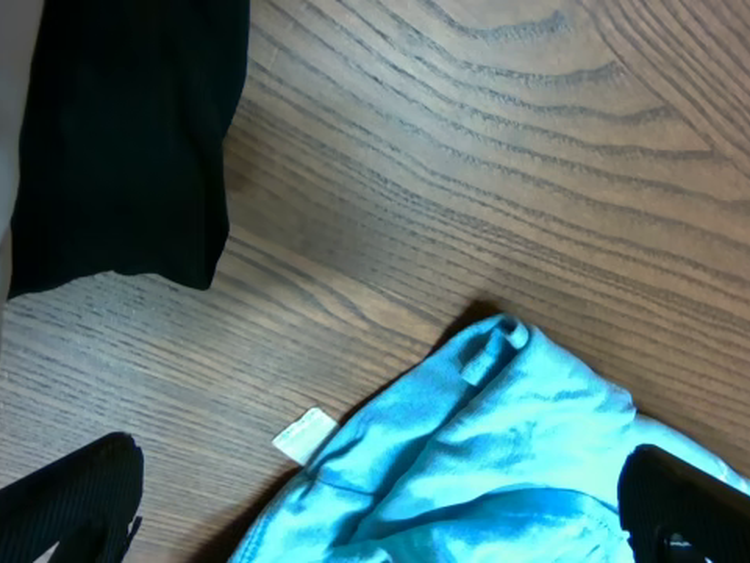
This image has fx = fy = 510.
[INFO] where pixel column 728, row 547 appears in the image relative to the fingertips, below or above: below
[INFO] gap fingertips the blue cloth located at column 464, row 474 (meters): 0.134
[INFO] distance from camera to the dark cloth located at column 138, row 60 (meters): 0.102
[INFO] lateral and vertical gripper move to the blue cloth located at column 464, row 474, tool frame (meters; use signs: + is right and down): (0.035, 0.096)
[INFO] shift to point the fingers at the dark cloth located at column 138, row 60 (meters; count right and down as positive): (-0.049, -0.068)
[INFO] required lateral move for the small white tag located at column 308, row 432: left
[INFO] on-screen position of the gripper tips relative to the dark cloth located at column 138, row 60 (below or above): below
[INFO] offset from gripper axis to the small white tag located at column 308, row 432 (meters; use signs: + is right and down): (-0.033, 0.086)
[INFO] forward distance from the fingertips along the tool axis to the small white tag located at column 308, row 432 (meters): 0.102
